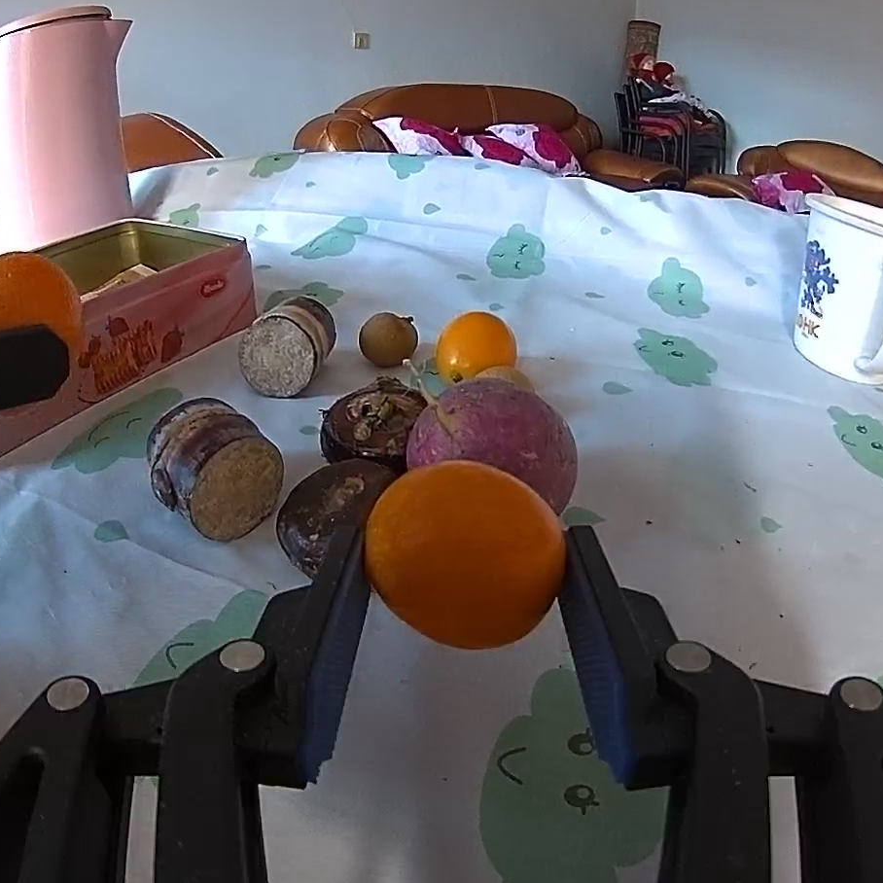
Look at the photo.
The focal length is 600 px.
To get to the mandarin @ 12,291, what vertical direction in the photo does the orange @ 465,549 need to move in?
up
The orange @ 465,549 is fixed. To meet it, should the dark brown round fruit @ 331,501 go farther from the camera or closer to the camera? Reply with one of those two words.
closer
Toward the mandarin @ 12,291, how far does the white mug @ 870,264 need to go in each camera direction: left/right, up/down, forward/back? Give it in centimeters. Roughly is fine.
left by 34, then down by 4, then back by 15
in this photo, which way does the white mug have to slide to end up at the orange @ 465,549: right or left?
left
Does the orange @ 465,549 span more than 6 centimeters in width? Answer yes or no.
No
